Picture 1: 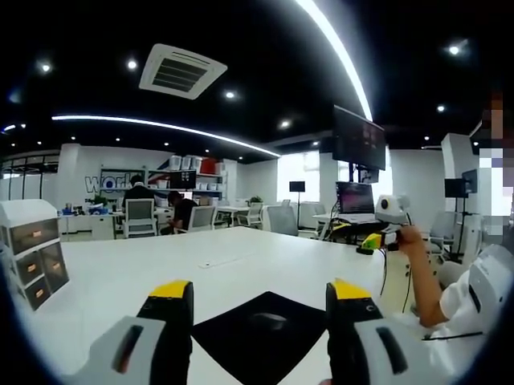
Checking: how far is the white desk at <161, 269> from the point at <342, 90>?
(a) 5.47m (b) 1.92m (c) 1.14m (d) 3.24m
(d)

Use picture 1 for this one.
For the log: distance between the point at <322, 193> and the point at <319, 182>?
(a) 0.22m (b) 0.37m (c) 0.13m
(b)

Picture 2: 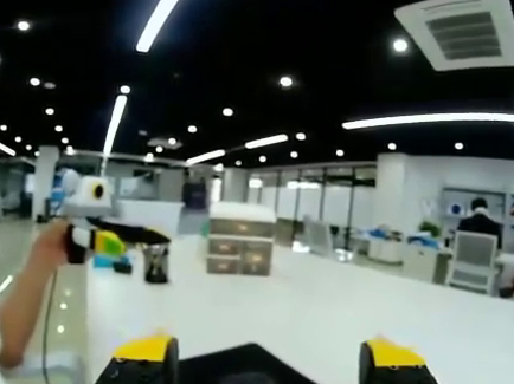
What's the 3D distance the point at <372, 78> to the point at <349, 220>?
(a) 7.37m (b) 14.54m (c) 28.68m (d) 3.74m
(d)

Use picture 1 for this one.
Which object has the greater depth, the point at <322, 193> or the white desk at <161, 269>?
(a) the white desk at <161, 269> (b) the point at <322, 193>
(b)

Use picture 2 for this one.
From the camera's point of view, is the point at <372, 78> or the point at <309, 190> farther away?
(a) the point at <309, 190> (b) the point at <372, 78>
(a)

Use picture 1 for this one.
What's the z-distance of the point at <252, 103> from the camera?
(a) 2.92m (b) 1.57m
(a)

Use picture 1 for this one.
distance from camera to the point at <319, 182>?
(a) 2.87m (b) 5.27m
(b)

